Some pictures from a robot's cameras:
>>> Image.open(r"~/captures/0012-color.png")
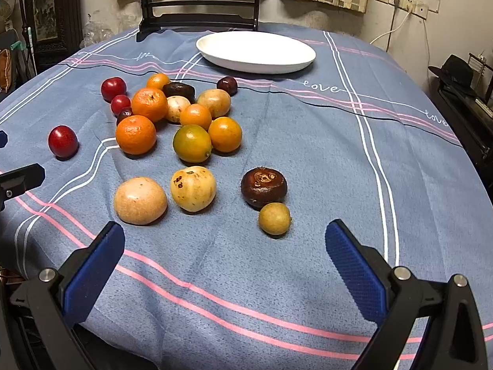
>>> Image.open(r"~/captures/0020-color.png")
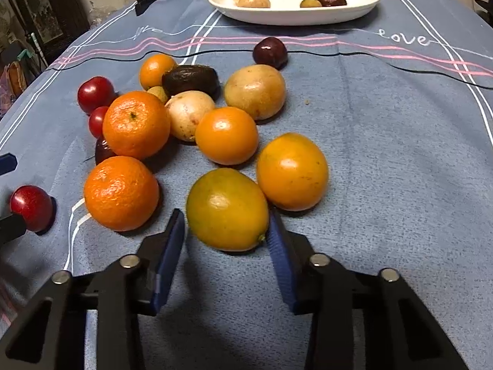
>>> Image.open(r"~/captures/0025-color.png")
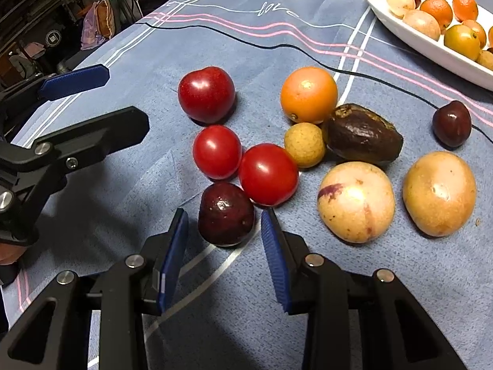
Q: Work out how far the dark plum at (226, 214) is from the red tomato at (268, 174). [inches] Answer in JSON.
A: {"result_in": 1.1}
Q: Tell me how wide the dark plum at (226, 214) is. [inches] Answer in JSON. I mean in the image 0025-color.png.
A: {"result_in": 1.1}
